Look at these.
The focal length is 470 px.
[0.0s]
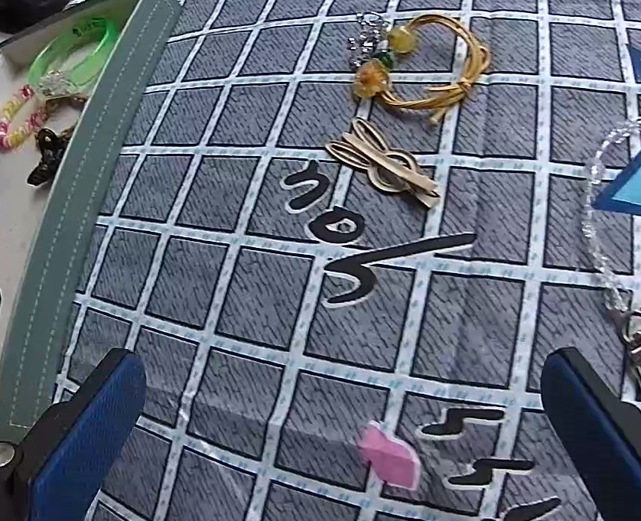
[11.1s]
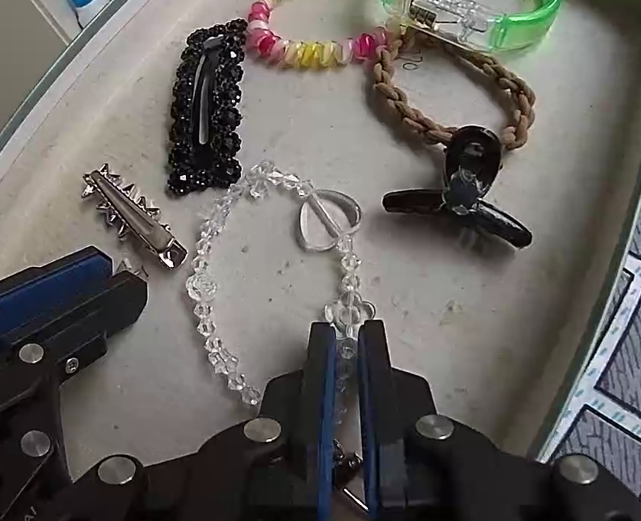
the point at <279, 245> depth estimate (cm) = 14.7
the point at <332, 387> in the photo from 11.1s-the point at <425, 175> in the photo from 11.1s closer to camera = point at <332, 387> in the photo from 11.1s
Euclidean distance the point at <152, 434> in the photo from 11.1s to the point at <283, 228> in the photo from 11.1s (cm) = 8.0
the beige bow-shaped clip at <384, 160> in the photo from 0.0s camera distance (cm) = 18.3
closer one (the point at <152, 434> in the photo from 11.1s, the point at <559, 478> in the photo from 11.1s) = point at <559, 478> in the photo from 11.1s
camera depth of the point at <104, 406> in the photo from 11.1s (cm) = 14.3
